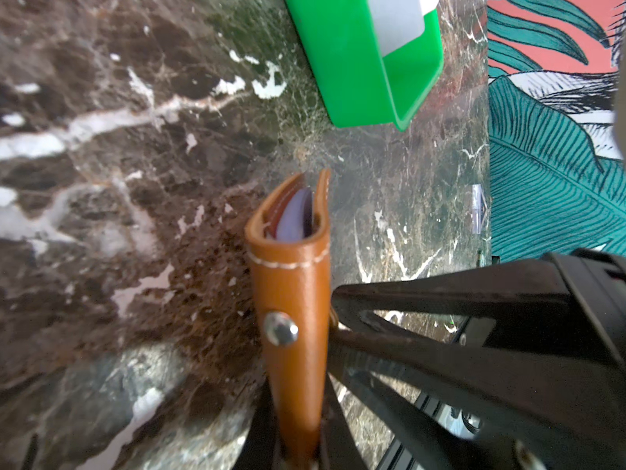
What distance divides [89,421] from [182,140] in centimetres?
8.6

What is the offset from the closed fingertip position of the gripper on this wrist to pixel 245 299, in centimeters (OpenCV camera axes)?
(-2.3, -2.2, 1.8)

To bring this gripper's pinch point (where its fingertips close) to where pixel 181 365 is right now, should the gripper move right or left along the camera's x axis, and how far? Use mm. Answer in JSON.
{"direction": "left", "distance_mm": 41}

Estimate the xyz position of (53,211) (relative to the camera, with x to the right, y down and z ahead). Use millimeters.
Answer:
(-70, -6, 66)

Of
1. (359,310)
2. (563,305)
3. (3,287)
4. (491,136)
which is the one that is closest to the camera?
(3,287)

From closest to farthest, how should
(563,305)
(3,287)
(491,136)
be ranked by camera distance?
(3,287) < (563,305) < (491,136)

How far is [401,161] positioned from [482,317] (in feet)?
0.51

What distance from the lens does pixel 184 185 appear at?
0.301 ft

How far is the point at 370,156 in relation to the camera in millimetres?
190

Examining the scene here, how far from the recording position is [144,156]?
0.08 m

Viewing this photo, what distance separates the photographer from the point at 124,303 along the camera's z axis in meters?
0.08

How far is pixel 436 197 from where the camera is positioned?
300 mm

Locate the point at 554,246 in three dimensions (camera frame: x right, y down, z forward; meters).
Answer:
(0.482, 0.020, 0.560)

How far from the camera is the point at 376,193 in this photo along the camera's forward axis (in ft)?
0.65

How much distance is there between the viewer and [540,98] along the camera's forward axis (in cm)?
52.6

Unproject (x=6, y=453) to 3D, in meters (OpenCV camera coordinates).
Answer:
(-0.076, 0.050, 0.062)

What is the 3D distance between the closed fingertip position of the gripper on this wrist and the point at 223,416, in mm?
39

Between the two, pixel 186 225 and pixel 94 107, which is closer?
pixel 94 107

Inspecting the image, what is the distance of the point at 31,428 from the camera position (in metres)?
0.07

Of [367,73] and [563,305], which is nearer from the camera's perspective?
[563,305]

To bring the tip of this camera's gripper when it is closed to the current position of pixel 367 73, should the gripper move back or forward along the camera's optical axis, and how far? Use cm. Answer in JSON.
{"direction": "forward", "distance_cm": 2.3}

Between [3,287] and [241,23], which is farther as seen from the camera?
[241,23]

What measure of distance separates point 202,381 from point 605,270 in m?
0.15

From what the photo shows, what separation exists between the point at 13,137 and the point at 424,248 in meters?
0.29

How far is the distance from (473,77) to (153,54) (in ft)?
1.59

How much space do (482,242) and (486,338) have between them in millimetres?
458

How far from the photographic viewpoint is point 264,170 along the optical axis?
119mm
